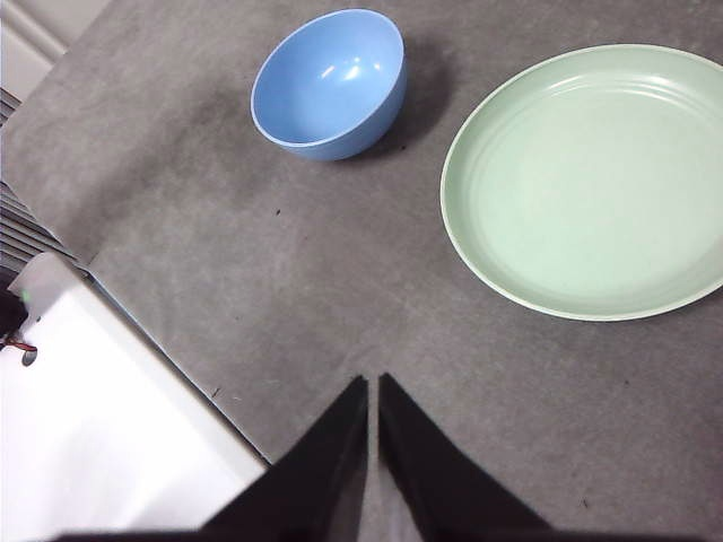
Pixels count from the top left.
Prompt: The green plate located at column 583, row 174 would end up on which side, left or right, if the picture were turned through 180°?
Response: Left

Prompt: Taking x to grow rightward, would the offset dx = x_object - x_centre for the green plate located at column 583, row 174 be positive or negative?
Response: Positive

